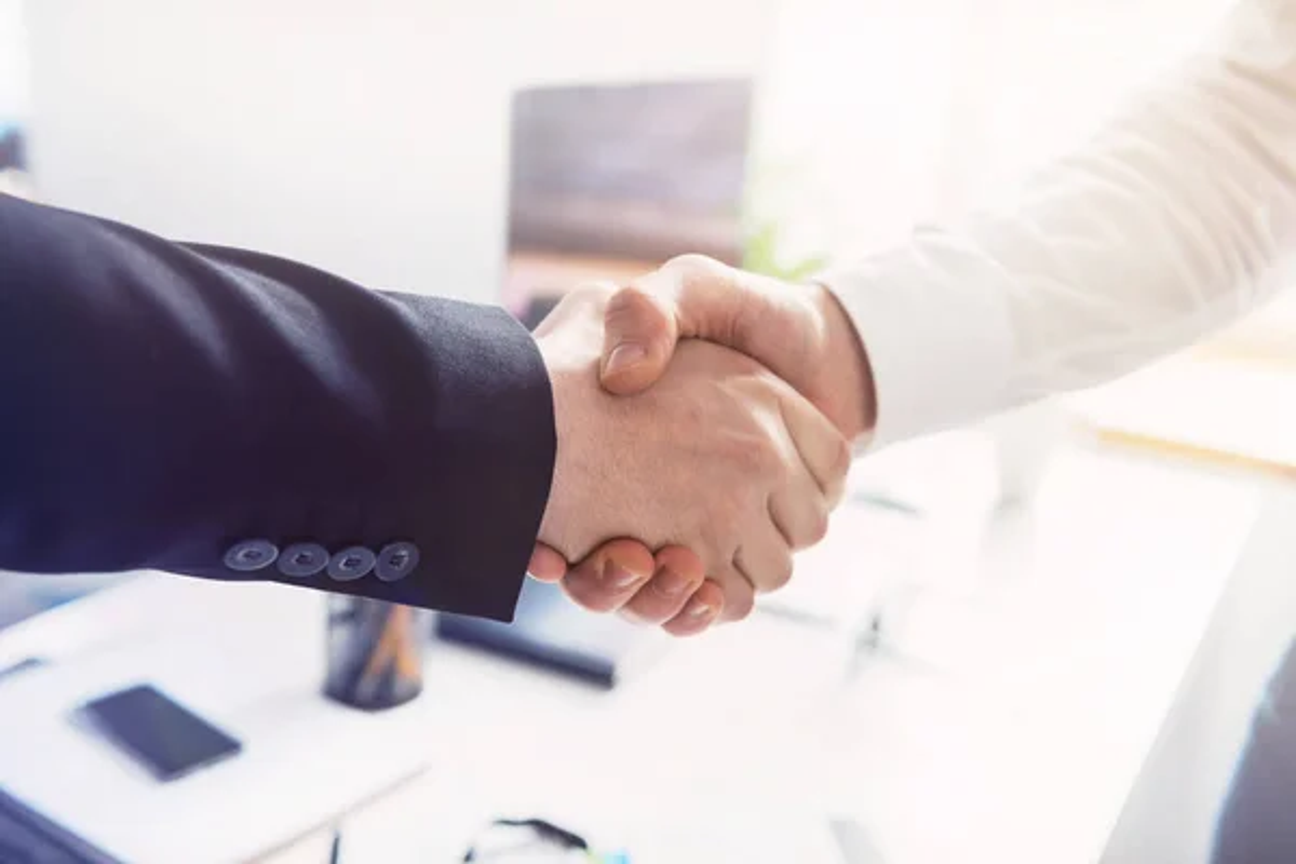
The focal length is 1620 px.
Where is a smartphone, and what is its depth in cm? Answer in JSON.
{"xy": [156, 731], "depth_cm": 122.4}
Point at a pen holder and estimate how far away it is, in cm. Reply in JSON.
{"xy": [374, 653], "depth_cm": 130.1}
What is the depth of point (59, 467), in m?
0.99
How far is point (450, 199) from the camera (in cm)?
194.1
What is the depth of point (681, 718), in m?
1.34
